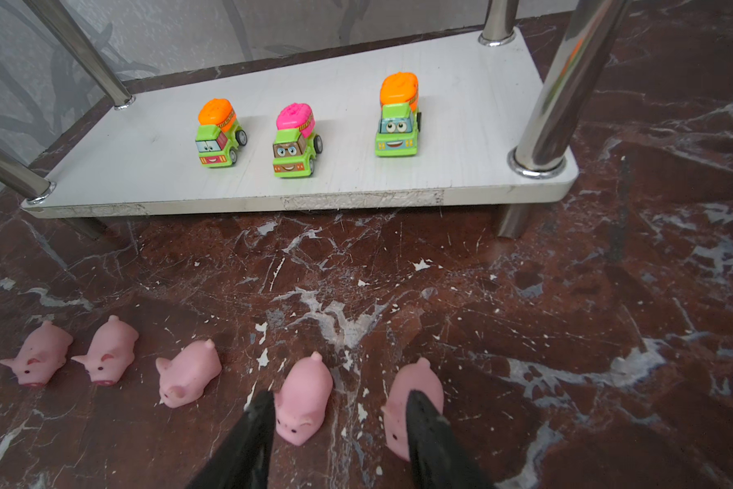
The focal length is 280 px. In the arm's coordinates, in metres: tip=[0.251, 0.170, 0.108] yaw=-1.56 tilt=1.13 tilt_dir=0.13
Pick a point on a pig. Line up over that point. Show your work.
Pig: pixel (107, 359)
Going straight down, the gripper lands at: (374, 432)
Offset right in the image ≈ -0.202 m
Offset up in the image ≈ 0.049 m
Image right, in the arm's axes = (cos(yaw), sin(yaw)) = (cos(-1.56), sin(-1.56)) = (0.011, -1.000)
Image up, in the arm's axes = (-sin(yaw), cos(yaw)) = (1.000, 0.011)
Move = offset right · image right + offset up · image up = -0.202 · (0.011, -1.000) + 0.049 · (1.000, 0.011) = (0.047, 0.203) m
Goal = tip + move = (0.251, 0.170) + (0.047, 0.203) = (0.298, 0.373) m
Length of the move = √(0.047² + 0.203²) = 0.208 m
Lined up before the move (within 0.02 m)? 0.208 ≥ 0.02, so no
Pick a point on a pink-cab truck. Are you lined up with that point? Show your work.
Pink-cab truck: pixel (299, 144)
Going straight down, the gripper lands at: (374, 432)
Offset right in the image ≈ -0.026 m
Offset up in the image ≈ 0.155 m
Image right, in the arm's axes = (cos(yaw), sin(yaw)) = (cos(-1.56), sin(-1.56)) = (0.011, -1.000)
Image up, in the arm's axes = (-sin(yaw), cos(yaw)) = (1.000, 0.011)
Move = offset right · image right + offset up · image up = -0.026 · (0.011, -1.000) + 0.155 · (1.000, 0.011) = (0.155, 0.028) m
Goal = tip + move = (0.251, 0.170) + (0.155, 0.028) = (0.406, 0.198) m
Length of the move = √(0.155² + 0.028²) = 0.158 m
Lined up (within 0.02 m)? 0.158 ≥ 0.02, so no
